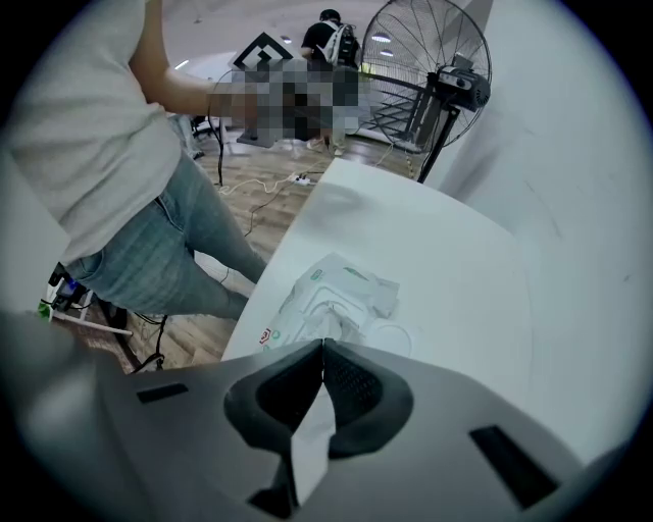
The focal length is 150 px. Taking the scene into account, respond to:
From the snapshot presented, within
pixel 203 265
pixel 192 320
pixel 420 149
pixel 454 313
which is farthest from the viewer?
pixel 420 149

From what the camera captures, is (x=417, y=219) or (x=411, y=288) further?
(x=417, y=219)

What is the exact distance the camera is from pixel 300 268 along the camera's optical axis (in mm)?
199

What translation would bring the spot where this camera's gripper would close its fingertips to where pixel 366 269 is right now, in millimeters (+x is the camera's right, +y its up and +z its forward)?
(62, 47, 101)

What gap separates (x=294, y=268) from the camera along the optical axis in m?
0.199

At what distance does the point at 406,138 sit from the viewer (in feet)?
5.864

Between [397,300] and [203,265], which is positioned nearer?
[397,300]

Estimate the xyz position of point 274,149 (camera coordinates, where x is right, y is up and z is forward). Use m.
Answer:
(-0.639, 1.439, 1.589)

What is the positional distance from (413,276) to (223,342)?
979 mm

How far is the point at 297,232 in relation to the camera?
0.223 m

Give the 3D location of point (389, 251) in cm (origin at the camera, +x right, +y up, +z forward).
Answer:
(9.5, 2.2, 22.3)

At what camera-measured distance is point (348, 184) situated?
0.937 feet

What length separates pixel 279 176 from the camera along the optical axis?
4.359 ft

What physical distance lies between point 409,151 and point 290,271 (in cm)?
264.6

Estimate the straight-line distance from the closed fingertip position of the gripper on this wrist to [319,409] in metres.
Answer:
0.109

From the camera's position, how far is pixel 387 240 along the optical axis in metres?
0.232

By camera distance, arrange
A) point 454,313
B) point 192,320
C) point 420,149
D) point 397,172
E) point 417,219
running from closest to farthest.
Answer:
point 454,313
point 417,219
point 192,320
point 397,172
point 420,149

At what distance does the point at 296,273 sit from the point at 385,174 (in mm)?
308

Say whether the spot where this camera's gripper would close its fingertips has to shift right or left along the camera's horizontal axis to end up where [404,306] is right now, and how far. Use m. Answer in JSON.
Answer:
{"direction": "right", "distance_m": 0.111}

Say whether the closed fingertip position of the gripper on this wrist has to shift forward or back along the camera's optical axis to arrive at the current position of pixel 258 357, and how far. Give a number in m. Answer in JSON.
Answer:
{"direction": "back", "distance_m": 0.030}

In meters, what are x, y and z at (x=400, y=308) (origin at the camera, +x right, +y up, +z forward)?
(0.097, -0.056, 0.188)

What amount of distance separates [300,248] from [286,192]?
123.2 centimetres

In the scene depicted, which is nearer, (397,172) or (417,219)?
(417,219)

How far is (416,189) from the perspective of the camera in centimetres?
30.8

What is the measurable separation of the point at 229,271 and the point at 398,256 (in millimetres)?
1025

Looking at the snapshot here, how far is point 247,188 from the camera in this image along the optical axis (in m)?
1.249

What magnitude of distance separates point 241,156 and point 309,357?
2.246 meters
